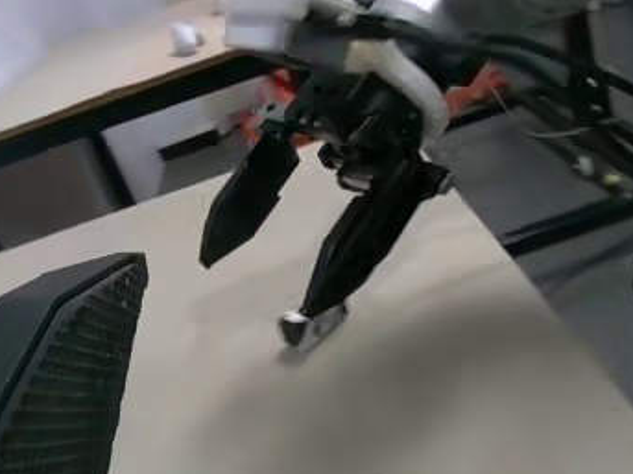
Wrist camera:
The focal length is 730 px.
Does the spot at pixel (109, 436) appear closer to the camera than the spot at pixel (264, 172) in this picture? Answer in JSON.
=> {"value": true}
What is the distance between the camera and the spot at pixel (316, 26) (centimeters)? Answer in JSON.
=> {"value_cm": 28.2}
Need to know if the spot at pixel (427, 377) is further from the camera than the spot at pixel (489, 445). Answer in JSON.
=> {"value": true}
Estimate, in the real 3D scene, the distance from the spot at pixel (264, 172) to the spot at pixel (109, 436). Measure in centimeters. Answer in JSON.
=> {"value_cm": 26.0}
